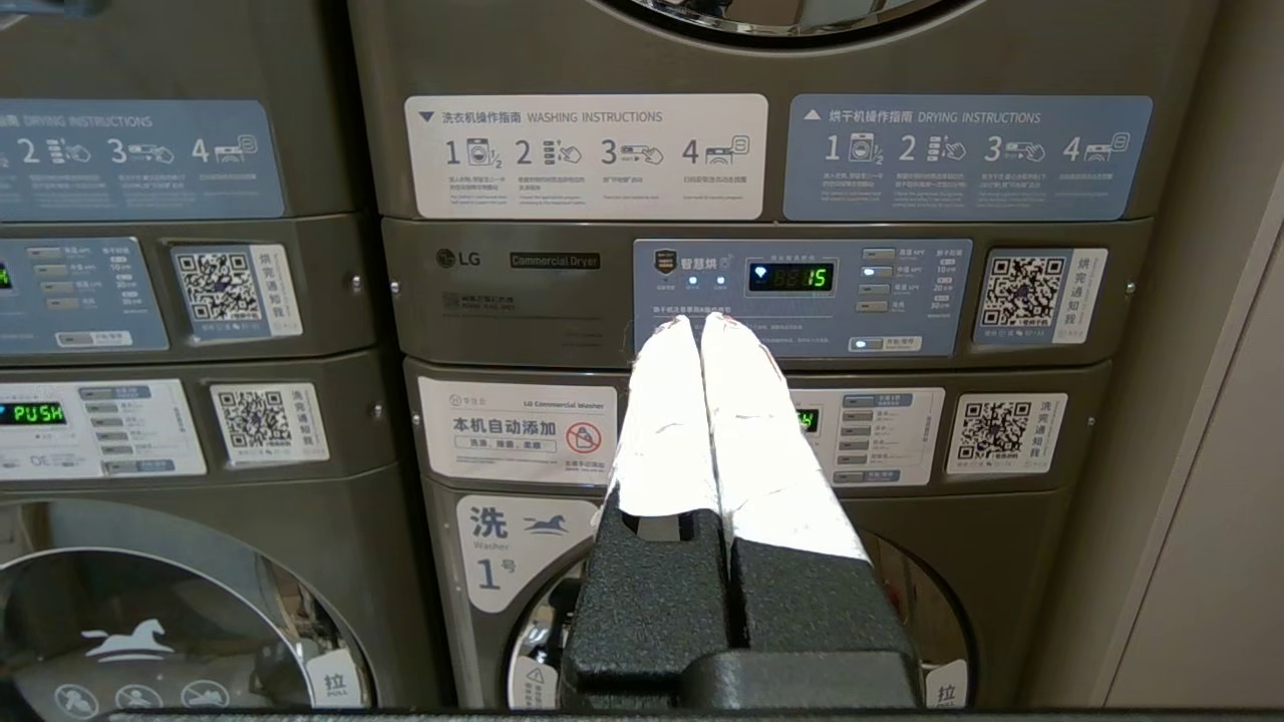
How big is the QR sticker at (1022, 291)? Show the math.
Physical size ≈ 6.1 cm
Endpoints: (1021, 326), (1025, 257)
Apparent size = √((1025 − 1021)² + (326 − 257)²) = 69 px
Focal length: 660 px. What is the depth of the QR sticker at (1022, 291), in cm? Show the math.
Distance = focal length × physical size / apparent size = 660 × 6.1 / 69 = 58.3 cm
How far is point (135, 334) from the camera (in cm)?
59.0
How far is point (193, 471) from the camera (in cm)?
64.7
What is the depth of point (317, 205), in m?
0.573
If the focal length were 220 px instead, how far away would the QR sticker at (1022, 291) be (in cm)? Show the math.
Distance = focal length × physical size / apparent size = 220 × 6.1 / 69 = 19.4 cm
